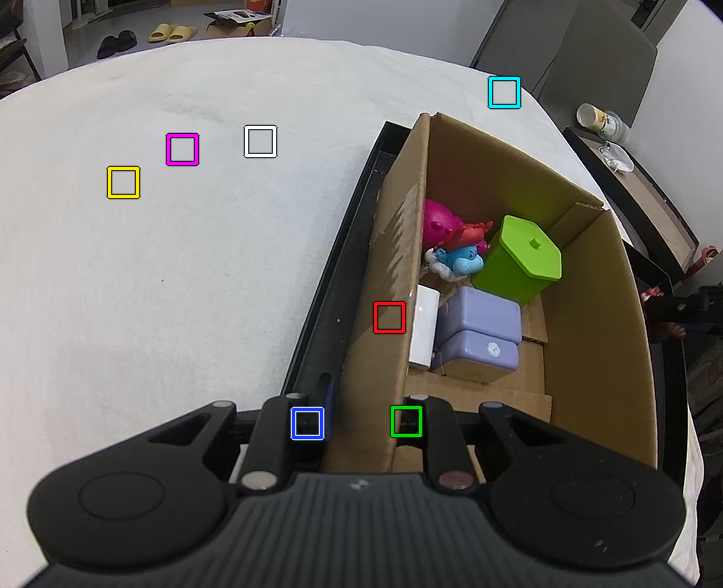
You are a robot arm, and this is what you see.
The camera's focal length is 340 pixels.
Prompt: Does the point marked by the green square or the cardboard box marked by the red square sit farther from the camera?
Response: Seen from the camera, of the point marked by the green square and the cardboard box marked by the red square the further one is the cardboard box marked by the red square.

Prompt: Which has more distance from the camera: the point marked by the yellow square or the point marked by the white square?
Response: Of the point marked by the white square and the point marked by the yellow square, the more distant from the viewpoint is the point marked by the white square.

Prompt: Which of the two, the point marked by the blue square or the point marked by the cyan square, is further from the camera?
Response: Of the point marked by the blue square and the point marked by the cyan square, the one sitting further away is the point marked by the cyan square.

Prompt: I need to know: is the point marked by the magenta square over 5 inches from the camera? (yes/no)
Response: yes

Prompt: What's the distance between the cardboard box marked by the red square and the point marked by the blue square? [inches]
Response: A straight line from the cardboard box marked by the red square to the point marked by the blue square would be 1.9 inches long.

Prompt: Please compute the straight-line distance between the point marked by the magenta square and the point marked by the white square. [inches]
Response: The distance from the point marked by the magenta square to the point marked by the white square is 2.7 inches.

